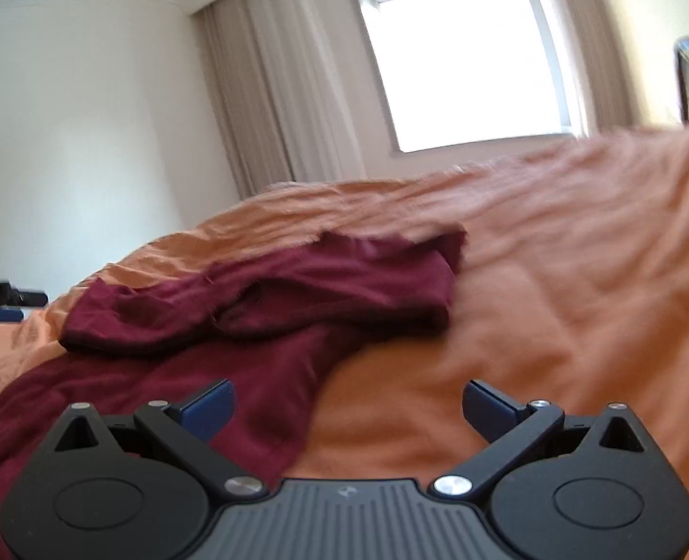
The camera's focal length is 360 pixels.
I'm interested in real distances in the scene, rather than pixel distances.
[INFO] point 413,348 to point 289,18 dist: 2.99 meters
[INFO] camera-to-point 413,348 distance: 0.22 meters
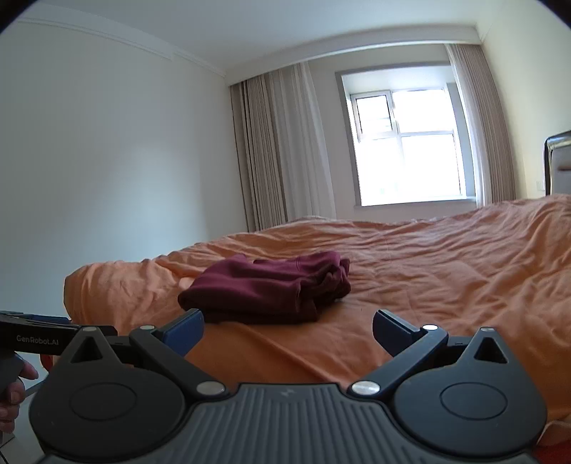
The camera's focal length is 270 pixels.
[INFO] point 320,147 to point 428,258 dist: 2.56 meters
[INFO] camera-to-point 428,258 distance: 0.55 meters
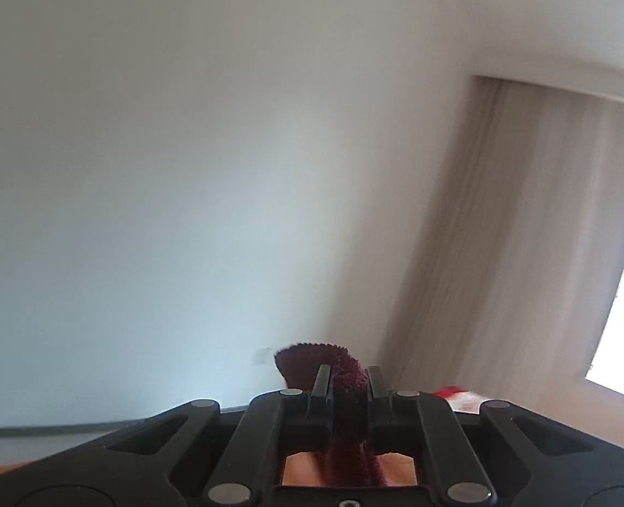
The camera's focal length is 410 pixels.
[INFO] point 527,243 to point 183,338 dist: 2.12 meters
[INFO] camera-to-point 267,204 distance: 1.69 meters
